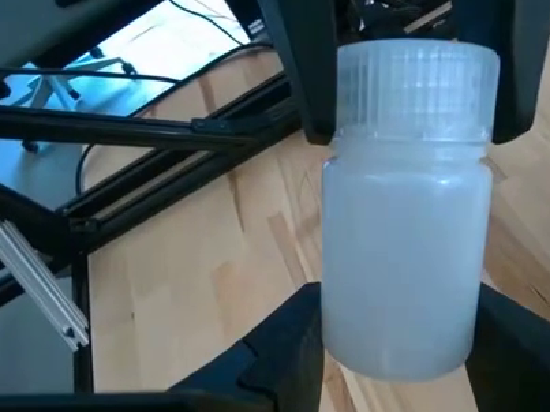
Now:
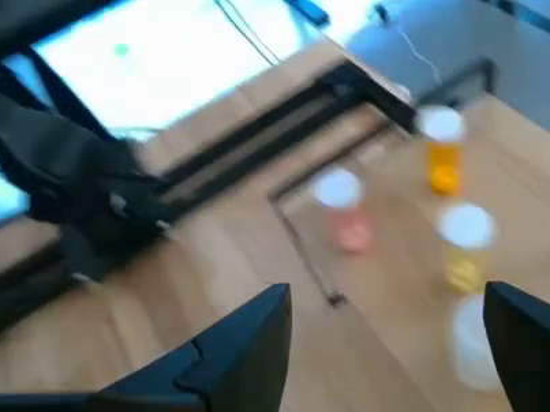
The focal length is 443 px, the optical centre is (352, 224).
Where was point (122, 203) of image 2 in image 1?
[362, 25]
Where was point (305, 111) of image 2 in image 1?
out of view
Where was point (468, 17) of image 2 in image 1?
out of view
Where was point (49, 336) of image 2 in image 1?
[284, 172]
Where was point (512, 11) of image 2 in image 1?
out of view
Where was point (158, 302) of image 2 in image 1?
hidden
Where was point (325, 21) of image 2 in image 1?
out of view
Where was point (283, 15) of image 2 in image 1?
out of view
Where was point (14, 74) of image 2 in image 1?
out of view
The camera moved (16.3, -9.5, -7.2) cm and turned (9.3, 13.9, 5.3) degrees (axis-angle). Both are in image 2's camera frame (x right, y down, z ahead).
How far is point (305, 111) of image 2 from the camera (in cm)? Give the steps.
Same point in image 1: out of view, so can't triangulate
Depth ~ 60.5 cm
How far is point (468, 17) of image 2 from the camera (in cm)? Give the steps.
Same point in image 1: out of view, so can't triangulate
Depth ~ 205.5 cm
